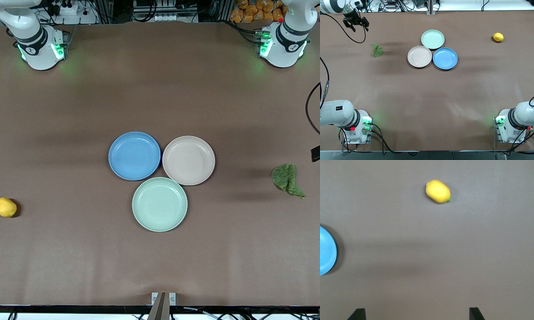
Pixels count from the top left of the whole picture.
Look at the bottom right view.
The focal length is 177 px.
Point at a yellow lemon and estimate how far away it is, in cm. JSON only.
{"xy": [438, 191], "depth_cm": 55.6}
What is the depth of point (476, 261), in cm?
64.0
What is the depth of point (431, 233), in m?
0.63
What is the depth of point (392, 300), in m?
0.68
